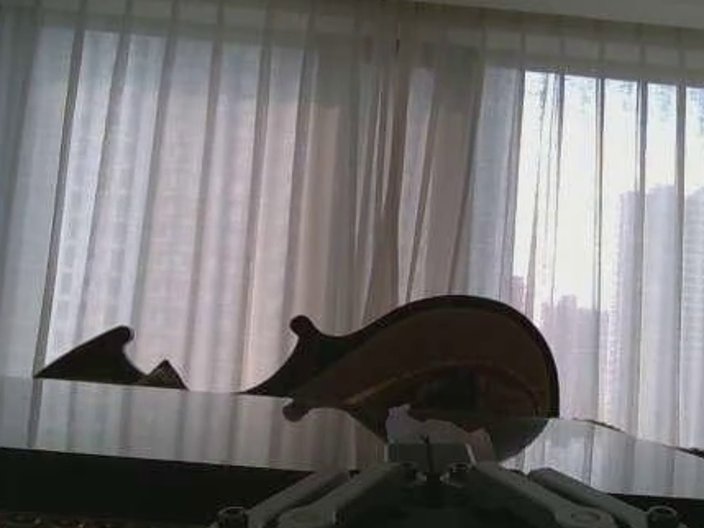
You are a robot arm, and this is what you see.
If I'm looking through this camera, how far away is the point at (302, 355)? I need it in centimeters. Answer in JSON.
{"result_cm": 195.5}
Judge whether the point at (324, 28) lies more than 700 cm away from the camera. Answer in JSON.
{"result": false}
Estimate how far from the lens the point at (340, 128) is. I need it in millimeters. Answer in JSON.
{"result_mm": 2683}
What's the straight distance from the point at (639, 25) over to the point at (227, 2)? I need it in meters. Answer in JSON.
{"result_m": 1.750}
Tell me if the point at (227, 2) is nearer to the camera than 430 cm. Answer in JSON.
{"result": true}
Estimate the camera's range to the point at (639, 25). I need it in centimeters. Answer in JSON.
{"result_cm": 274.2}
